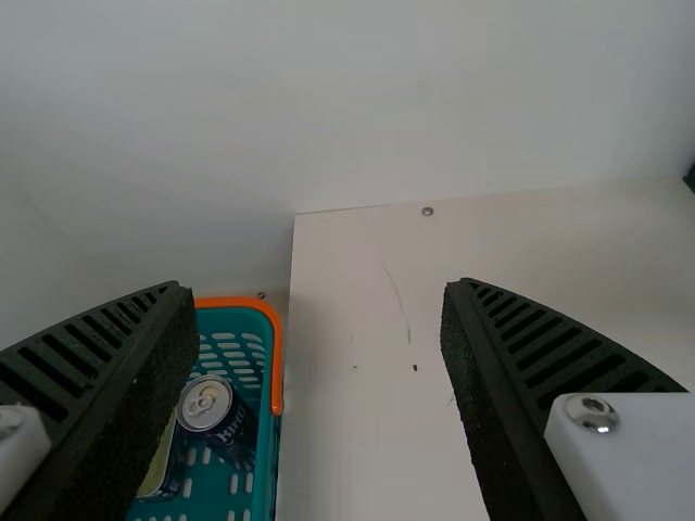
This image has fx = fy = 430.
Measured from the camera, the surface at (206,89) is 423 mm away.
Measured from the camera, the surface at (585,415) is 66 mm away.
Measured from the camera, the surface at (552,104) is 442 mm away.
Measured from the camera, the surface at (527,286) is 445 mm away.
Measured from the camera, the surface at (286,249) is 600 mm away.
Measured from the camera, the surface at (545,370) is 82 mm away.
